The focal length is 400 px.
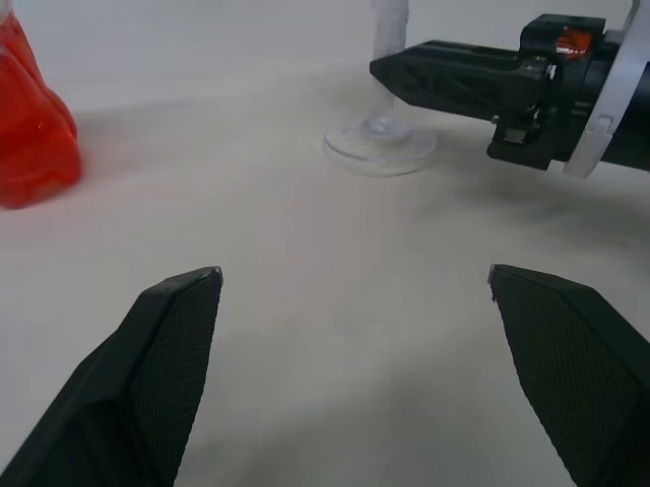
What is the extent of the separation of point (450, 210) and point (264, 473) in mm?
150

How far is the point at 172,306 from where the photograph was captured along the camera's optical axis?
2.89 inches

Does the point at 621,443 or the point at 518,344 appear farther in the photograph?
the point at 518,344

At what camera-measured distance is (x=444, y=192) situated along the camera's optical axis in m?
0.214

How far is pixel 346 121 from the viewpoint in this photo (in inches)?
9.86

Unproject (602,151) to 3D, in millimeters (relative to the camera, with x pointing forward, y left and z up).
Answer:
(156, -110, 37)

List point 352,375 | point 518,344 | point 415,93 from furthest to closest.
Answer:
point 415,93, point 352,375, point 518,344

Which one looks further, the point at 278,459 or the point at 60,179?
the point at 60,179

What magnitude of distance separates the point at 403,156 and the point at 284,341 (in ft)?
0.462

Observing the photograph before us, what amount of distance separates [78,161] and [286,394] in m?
0.161

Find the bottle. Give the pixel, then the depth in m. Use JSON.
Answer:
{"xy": [30, 133], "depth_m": 0.175}

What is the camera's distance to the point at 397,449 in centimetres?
11.7

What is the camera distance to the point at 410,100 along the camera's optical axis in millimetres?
197

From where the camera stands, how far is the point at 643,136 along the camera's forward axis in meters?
0.150

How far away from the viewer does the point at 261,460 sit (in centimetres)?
10.3

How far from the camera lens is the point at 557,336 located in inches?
2.98

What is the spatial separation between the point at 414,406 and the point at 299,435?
0.038 m

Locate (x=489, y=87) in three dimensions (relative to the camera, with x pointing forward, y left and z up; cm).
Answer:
(16.3, -6.7, 6.5)
